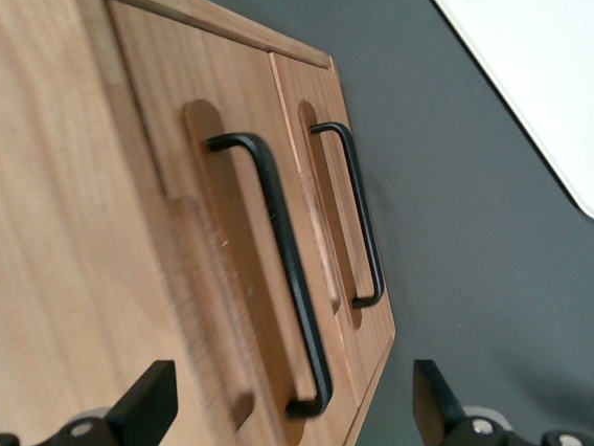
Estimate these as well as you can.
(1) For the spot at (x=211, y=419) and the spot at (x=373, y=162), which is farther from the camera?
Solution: spot at (x=373, y=162)
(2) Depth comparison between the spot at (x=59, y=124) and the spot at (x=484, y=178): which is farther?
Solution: spot at (x=484, y=178)
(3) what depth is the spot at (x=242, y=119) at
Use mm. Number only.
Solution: 255
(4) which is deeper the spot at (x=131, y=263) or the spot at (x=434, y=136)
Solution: spot at (x=434, y=136)
